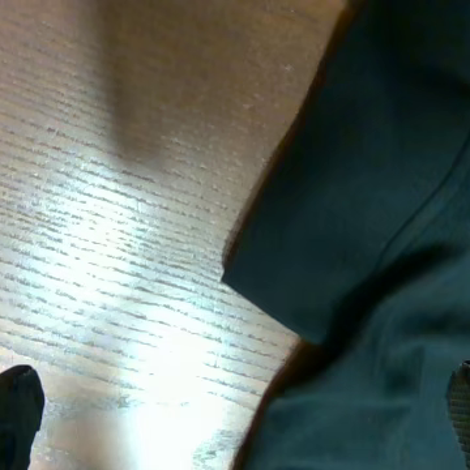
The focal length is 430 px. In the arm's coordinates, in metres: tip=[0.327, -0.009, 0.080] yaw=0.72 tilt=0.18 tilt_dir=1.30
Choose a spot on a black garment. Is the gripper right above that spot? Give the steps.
Black garment: at (449, 240)
Spot straight below the gripper: (211, 239)
Error right in the image: about 0.109 m
Error up in the image: about -0.004 m
Image right, in the arm's axes = (cos(yaw), sin(yaw)) = (cos(0.72), sin(0.72)) = (0.752, 0.659)
Image up, in the arm's axes = (-sin(yaw), cos(yaw)) = (-0.659, 0.752)
Move = error right * image right + error up * image up = 0.109 * (0.752, 0.659) + (-0.004) * (-0.659, 0.752) = (0.085, 0.069) m
Target = tip + move = (0.327, -0.009) + (0.085, 0.069) = (0.412, 0.060) m
Distance to move = sqrt(0.085^2 + 0.069^2) = 0.109 m
Lined up (within 0.02 m)? 0.109 >= 0.02, so no
